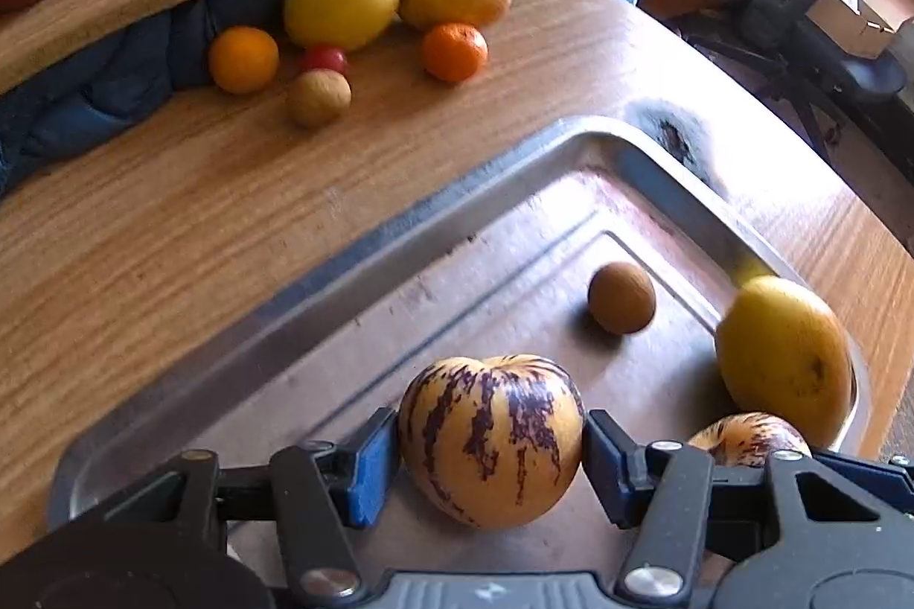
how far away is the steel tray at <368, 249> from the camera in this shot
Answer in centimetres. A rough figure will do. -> About 20 centimetres.
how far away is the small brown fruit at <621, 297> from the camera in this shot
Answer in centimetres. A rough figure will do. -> About 21 centimetres.
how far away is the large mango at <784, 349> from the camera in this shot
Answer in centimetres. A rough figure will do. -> About 18 centimetres.
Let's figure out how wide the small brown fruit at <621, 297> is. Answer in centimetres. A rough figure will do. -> That'd be about 3 centimetres.
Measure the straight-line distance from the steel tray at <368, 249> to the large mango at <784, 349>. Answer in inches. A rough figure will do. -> About 6 inches apart.
